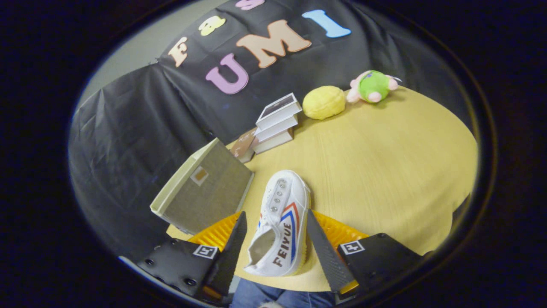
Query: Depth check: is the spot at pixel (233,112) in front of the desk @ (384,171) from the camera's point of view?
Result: no
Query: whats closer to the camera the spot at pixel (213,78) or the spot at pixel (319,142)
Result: The spot at pixel (319,142), it seems.
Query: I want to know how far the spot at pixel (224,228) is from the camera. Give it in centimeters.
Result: I'd estimate 10.1 cm.
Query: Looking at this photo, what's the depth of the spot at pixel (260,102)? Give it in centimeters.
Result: It's roughly 88.7 cm from the lens.
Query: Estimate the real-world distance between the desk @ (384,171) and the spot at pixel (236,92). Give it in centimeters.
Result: The distance is about 99.3 cm.
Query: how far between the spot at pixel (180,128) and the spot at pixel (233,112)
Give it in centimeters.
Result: approx 45.6 cm
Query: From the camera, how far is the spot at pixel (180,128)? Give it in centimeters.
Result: Depth: 88.0 cm.
